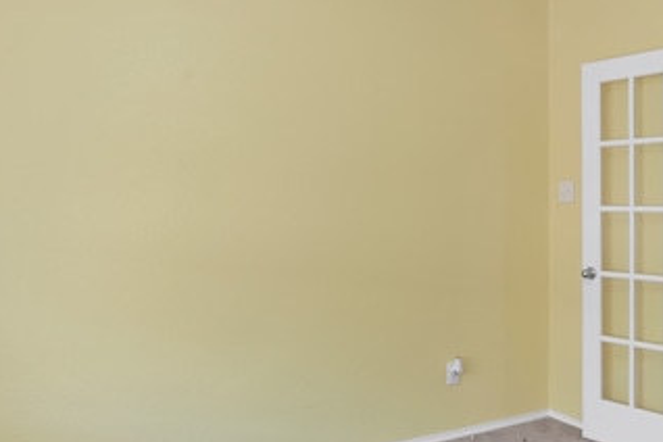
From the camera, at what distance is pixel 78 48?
2.90 m

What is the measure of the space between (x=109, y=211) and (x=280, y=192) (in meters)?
0.73

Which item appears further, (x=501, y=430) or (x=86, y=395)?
(x=501, y=430)

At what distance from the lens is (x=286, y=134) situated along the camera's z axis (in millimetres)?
3254

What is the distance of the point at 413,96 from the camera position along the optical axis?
3.54 meters

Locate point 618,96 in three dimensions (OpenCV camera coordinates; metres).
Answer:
(1.57, -0.68, 3.42)

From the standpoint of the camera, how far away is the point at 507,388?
3.82 metres

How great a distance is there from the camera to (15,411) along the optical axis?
284cm

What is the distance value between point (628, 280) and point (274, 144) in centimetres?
197

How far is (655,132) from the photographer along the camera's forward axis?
10.5 ft

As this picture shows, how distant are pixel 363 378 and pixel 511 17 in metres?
2.22

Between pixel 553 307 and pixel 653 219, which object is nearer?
pixel 653 219

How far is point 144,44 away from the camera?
9.83 ft

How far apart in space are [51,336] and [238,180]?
973mm

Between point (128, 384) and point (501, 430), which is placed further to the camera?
point (501, 430)

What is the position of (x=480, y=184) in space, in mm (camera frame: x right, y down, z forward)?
(862, -209, 3721)

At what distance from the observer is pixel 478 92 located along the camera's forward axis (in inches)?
146

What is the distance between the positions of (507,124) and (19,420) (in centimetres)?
276

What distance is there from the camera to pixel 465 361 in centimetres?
370

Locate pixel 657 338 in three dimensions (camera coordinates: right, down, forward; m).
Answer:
(1.69, 0.61, 3.22)

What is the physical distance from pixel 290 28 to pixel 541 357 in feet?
7.80
